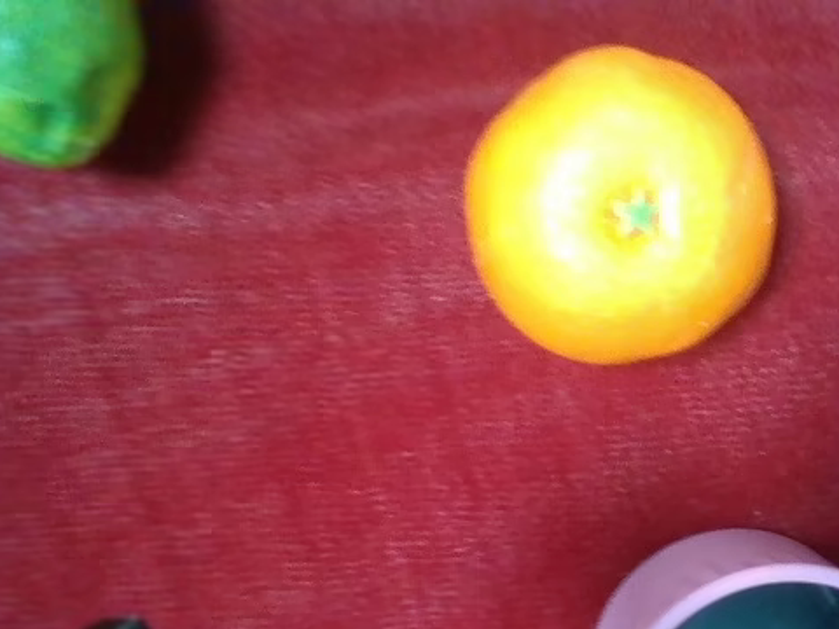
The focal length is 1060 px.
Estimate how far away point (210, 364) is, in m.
0.285
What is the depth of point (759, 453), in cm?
30.2
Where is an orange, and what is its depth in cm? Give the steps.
Position in the image: (623, 196)
Edge pixels: (493, 299), (746, 118)
Span in pixels = sqrt((746 - 493)^2 + (299 - 118)^2) = 311 px
Actual span ≈ 7.2 cm
Distance = focal length * actual span / span in pixels = 1060 * 7.2 / 311 = 24.5 cm
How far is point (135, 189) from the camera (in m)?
0.278
